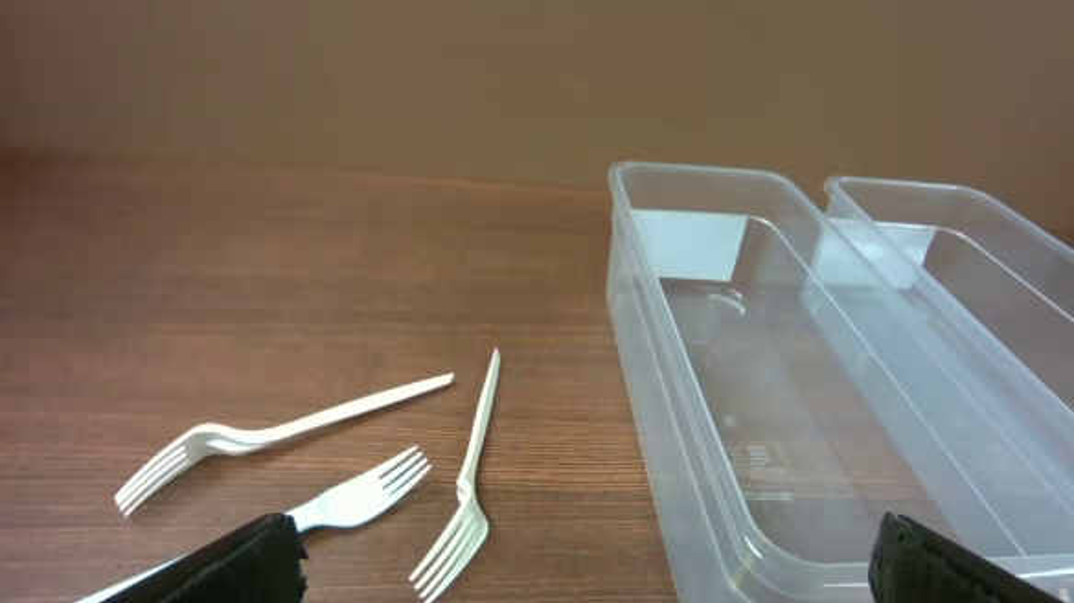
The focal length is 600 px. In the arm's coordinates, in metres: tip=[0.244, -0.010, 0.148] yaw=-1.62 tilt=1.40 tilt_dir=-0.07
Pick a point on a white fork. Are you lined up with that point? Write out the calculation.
White fork: at (361, 497)
Spot straight below the gripper: below the image
Gap right in the image ≈ -0.091 m
Gap up in the image ≈ 0.126 m
Image right, in the arm's axes = (cos(yaw), sin(yaw)) = (cos(-1.62), sin(-1.62)) = (-0.049, -0.999)
Image up, in the arm's axes = (-sin(yaw), cos(yaw)) = (0.999, -0.049)
Move = gap right * image right + gap up * image up = -0.091 * (-0.049, -0.999) + 0.126 * (0.999, -0.049) = (0.130, 0.085) m
Goal = tip + move = (0.244, -0.010) + (0.130, 0.085) = (0.374, 0.075) m
Distance to move = sqrt(0.130^2 + 0.085^2) = 0.155 m
Lined up (within 0.02 m)? 0.155 >= 0.02, so no
